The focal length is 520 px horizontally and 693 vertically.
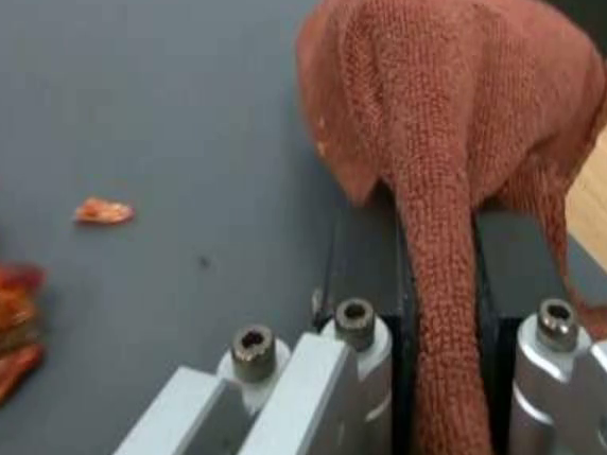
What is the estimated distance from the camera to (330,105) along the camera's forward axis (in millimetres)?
139

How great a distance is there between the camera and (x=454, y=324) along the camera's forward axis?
96 millimetres

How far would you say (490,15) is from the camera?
0.411ft

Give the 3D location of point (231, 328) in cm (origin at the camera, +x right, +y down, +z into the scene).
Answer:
(-2.2, 2.3, 16.9)

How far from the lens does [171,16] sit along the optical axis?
0.891 ft

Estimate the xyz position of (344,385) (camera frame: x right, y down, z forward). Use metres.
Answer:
(0.006, 0.018, 0.078)

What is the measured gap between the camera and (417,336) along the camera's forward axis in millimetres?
98

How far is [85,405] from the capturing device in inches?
5.82

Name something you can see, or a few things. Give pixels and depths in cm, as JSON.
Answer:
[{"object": "towel", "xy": [452, 108], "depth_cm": 11.3}]

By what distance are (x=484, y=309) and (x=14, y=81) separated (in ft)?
0.655

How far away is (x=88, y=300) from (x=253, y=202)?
0.063m

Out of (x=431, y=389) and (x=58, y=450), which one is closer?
(x=431, y=389)

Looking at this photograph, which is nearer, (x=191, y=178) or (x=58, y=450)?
(x=58, y=450)

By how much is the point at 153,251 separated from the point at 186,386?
0.104 m

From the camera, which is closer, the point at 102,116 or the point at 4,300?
the point at 4,300

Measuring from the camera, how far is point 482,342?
0.312ft

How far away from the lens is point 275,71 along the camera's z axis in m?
0.260

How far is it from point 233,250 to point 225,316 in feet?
0.073
